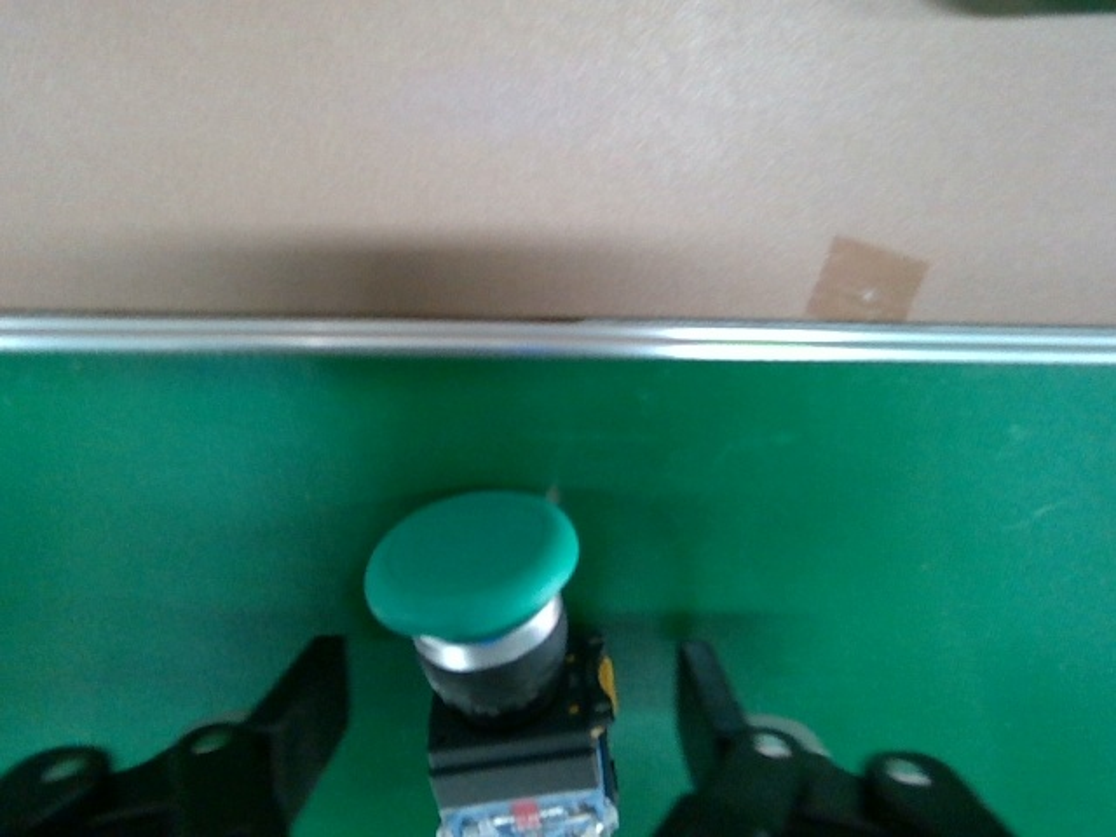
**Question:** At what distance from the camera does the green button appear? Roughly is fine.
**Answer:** 13 centimeters.

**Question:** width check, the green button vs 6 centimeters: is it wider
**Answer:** No.

